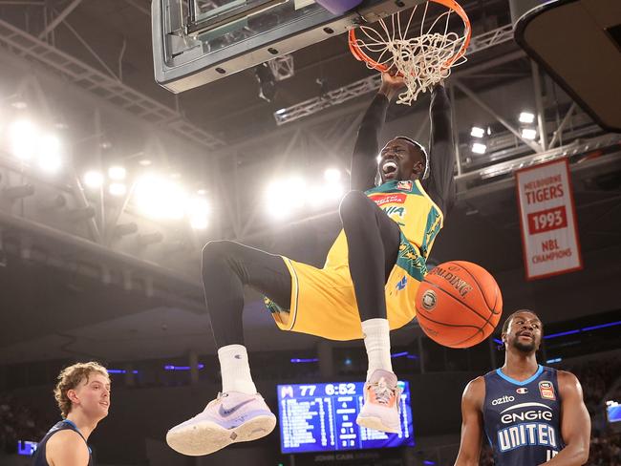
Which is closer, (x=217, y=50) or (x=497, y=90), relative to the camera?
(x=217, y=50)

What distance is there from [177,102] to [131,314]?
216 inches

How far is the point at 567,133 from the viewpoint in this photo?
12398 millimetres

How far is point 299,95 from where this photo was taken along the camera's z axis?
14.8 m

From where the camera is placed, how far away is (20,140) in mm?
11305

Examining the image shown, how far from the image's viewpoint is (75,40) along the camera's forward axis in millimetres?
12789

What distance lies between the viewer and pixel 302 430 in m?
15.7

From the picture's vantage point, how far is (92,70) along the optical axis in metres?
11.5

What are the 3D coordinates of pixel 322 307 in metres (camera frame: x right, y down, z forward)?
(0.05, 0.34, 4.18)

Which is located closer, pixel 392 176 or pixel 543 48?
pixel 392 176

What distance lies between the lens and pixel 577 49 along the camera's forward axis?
18.3ft

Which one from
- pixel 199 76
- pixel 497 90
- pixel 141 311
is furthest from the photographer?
pixel 141 311

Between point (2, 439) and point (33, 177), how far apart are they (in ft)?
20.6

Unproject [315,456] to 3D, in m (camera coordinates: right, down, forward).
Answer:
(0.09, 3.89, 15.84)

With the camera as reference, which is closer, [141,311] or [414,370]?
[141,311]

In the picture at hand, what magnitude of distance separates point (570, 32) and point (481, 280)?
1921 millimetres

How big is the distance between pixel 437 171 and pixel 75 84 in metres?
8.57

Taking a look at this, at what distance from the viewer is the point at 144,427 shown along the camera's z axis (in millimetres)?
18266

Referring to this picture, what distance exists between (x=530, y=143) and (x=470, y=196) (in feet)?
4.21

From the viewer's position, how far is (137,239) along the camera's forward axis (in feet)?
43.0

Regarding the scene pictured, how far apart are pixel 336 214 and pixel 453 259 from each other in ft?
16.5

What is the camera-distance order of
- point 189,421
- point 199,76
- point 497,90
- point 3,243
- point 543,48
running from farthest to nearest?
1. point 497,90
2. point 3,243
3. point 543,48
4. point 199,76
5. point 189,421

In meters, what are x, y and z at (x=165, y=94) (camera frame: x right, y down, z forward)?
(-2.25, -2.16, 14.14)
